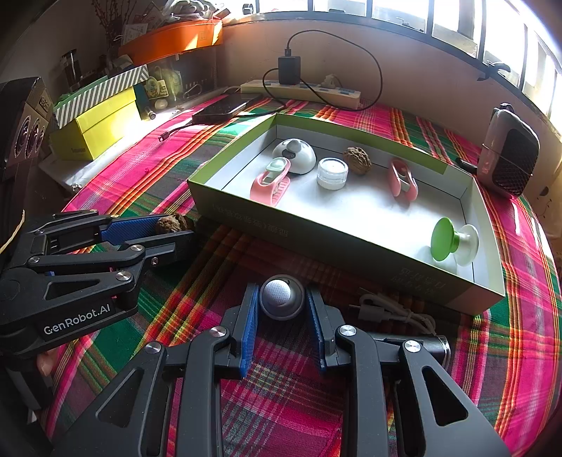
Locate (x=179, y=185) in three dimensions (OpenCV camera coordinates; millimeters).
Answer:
(-101, -51, 199)

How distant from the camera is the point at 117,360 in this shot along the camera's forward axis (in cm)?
9.5

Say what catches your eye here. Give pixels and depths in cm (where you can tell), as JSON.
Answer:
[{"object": "small grey suction knob", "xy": [281, 297], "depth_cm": 9.9}, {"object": "pink clip", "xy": [272, 186], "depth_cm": 15.5}, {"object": "grey dome holder", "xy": [295, 156], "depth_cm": 19.0}, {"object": "clear round jar", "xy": [332, 172]}, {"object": "coiled white cable", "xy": [393, 311]}, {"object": "green-and-white suction knob", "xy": [453, 241], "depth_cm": 11.3}]

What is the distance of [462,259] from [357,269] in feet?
0.299

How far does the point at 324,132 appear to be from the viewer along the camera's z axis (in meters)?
0.214

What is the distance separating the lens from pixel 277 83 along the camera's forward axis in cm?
38.4

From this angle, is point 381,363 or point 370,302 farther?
point 370,302

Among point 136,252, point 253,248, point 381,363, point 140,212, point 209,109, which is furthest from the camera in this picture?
point 209,109

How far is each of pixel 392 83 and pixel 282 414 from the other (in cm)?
57.5

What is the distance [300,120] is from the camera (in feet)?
0.704

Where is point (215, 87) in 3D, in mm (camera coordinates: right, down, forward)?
(-180, -417, 482)

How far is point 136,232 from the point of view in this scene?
132mm

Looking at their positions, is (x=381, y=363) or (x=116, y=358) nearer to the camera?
(x=381, y=363)

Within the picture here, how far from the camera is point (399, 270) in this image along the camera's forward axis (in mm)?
110

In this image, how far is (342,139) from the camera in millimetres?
210

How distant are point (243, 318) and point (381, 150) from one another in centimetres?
20.8

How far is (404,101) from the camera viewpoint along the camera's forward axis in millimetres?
369

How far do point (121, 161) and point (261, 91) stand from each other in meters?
0.307
